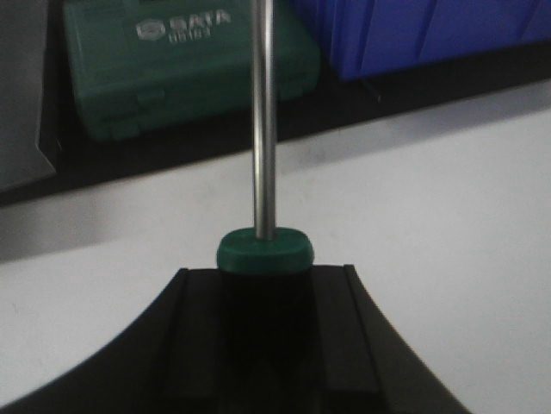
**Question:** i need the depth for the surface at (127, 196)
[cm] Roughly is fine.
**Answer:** Around 58 cm.

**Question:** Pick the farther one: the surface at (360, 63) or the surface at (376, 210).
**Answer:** The surface at (360, 63).

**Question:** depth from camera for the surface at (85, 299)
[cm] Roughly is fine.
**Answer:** Around 48 cm.

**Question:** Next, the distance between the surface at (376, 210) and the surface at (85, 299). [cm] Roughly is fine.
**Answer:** Around 37 cm.

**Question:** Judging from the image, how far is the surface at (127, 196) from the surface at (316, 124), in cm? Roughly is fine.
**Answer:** Around 30 cm.

